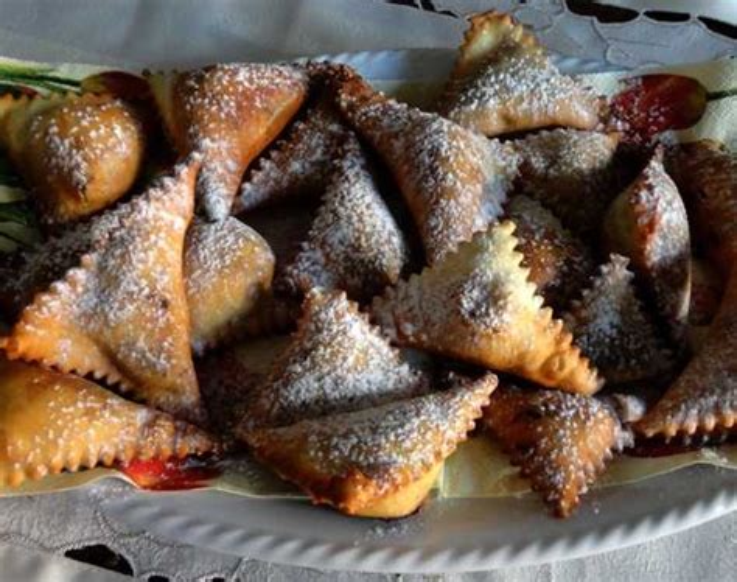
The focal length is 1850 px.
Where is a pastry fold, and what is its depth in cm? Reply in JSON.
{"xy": [485, 315], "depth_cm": 62.7}
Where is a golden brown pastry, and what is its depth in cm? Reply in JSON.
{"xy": [375, 448], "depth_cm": 59.3}
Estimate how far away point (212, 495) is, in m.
0.612
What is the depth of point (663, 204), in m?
0.667
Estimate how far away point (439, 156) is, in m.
0.678
